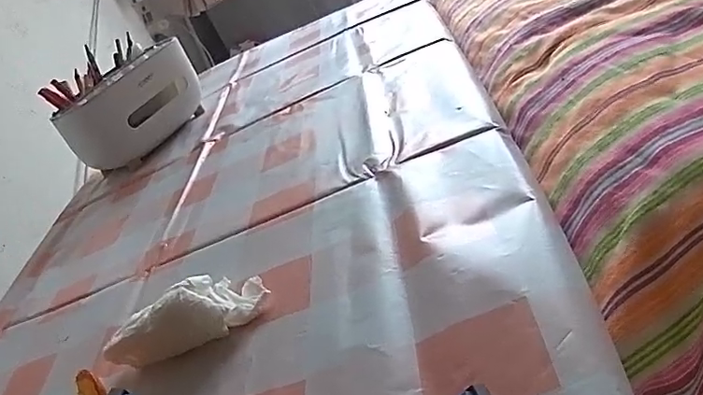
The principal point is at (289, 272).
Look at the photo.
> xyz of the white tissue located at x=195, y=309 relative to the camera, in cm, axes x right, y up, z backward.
(-5.7, -2.9, -32.8)
